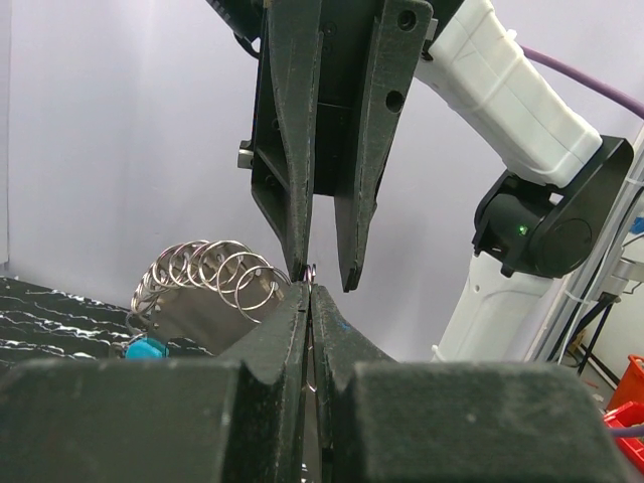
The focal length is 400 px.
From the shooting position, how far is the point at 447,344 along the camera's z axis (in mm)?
426

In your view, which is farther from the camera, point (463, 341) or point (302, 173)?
point (463, 341)

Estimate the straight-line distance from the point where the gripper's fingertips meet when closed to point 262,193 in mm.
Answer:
71

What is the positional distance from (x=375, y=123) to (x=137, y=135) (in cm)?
59.8

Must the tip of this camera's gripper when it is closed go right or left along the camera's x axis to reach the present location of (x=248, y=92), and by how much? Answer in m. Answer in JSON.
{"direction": "left", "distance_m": 0.103}

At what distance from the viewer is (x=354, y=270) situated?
0.516ft

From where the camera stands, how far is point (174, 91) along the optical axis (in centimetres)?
62.6

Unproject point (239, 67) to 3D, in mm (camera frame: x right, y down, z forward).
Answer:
(-116, -274, 607)

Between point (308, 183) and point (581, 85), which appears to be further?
point (581, 85)

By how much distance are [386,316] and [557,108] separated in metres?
0.50

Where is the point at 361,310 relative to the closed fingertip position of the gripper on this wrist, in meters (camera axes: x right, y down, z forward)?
(0.091, 0.105, 0.594)

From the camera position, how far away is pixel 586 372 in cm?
255.5

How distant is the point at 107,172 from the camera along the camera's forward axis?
2.234 ft

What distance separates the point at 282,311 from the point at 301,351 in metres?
0.03

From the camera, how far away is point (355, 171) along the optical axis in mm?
165

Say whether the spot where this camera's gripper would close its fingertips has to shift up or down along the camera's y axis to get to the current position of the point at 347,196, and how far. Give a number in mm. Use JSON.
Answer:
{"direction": "up", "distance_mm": 40}

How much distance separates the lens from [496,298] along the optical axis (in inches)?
14.93

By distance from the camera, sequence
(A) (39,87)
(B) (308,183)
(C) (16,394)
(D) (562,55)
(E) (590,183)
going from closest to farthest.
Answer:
(C) (16,394) < (B) (308,183) < (E) (590,183) < (D) (562,55) < (A) (39,87)

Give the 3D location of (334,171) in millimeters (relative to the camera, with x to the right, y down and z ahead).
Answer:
(11, -39, 209)

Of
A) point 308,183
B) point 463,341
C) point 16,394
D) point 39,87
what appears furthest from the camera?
point 39,87

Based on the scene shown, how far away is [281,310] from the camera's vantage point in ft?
0.36

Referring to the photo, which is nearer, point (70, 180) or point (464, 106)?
point (464, 106)

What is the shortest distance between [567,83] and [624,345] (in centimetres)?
264.3

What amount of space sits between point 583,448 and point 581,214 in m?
0.37

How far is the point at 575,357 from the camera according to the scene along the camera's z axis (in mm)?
2483

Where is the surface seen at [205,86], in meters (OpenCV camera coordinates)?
(-0.172, -0.251, 0.619)

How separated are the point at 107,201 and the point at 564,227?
0.69 metres
